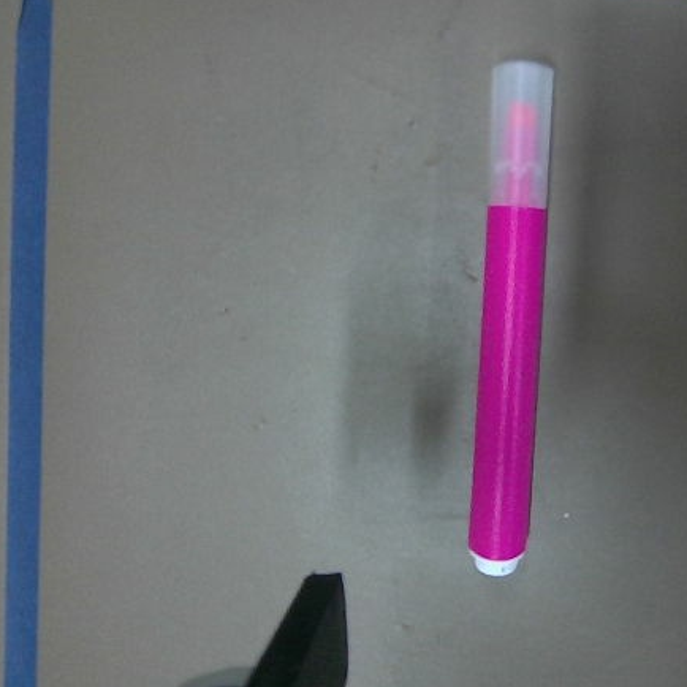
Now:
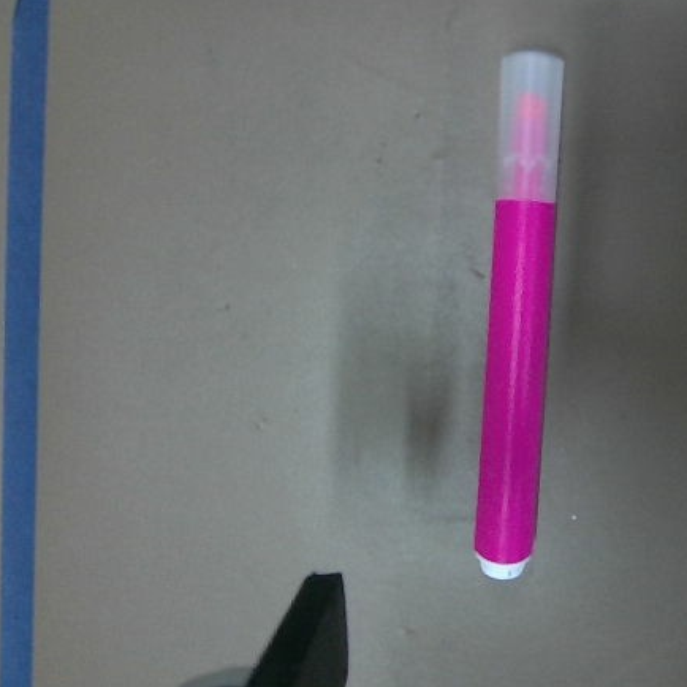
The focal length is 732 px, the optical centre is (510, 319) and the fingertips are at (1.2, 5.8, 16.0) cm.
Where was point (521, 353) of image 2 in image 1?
[513, 354]
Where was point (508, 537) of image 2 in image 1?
[502, 534]
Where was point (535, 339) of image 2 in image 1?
[527, 341]
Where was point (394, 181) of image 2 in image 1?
[389, 187]
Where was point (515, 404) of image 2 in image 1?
[507, 404]
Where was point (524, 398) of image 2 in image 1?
[516, 398]
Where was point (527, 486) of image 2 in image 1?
[520, 484]
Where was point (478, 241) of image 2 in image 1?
[471, 245]
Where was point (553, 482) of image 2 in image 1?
[546, 480]
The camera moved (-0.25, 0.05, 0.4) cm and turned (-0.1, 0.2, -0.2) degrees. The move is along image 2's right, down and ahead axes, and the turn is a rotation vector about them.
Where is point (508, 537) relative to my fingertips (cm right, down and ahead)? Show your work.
Same point in image 1: (502, 534)
Lens distortion: small
Corrected for the turn = (502, 534) rotated by (0.1, -0.2, 0.2) degrees = (499, 533)
Parallax in x = 499 - 508 = -9 px, too small to triangulate
Depth ≈ 18.5 cm
Right of the camera = (x - centre x) * depth / focal length = (508 - 510) * 18.5 / 732 = -0.1 cm
Down from the camera = (y - centre y) * depth / focal length = (537 - 319) * 18.5 / 732 = 5.5 cm
From the fingertips = (right, down, depth) - fingertips = (-0.1, 5.5, 18.5) - (1.2, 5.8, 16.0) = (-1.3, -0.3, 2.5) cm
Between the fingers? no
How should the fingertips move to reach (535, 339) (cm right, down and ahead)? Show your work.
Same point in image 1: (527, 341)
Lens distortion: small
Corrected for the turn = (527, 341) rotated by (0.1, -0.2, 0.2) degrees = (524, 340)
Parallax in x = 524 - 535 = -11 px
Pixels from centre = 524 - 510 = 14 px
Depth = (focal length * move right - pixels from centre * move ahead) / parallax = (732 * (-0.25) - 14 * 0.4) / (-11) = (-183 - 5.6) / (-11) = -188.6 / (-11) = 17.1 cm
Right of the camera = (x - centre x) * depth / focal length = (535 - 510) * 17.1 / 732 = 0.6 cm
Down from the camera = (y - centre y) * depth / focal length = (339 - 319) * 17.1 / 732 = 0.5 cm
From the fingertips = (right, down, depth) - fingertips = (0.6, 0.5, 17.1) - (1.2, 5.8, 16.0) = (-0.6, -5.3, 1.1) cm
Between the fingers? no
